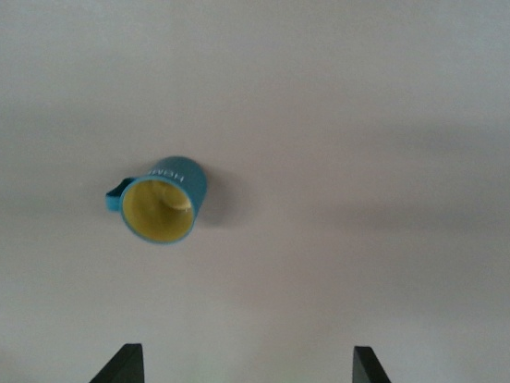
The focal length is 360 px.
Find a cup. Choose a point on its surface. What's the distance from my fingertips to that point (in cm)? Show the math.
Where the fingertips would meet: pixel (251, 353), depth ≈ 16.4 cm
Cup: pixel (158, 203), depth ≈ 47.4 cm
Ahead = object depth − fingertip depth = 47.4 − 16.4 = 31.0 cm
Right of the fingertips ≈ -14.4 cm
Down from the fingertips ≈ -8.6 cm
Total distance = √(ahead² + right² + down²) = √(31.0² + (-14.4)² + (-8.6)²) = 35.2 cm
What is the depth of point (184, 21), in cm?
39.4
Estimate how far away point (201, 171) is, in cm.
46.7
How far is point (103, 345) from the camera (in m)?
0.60
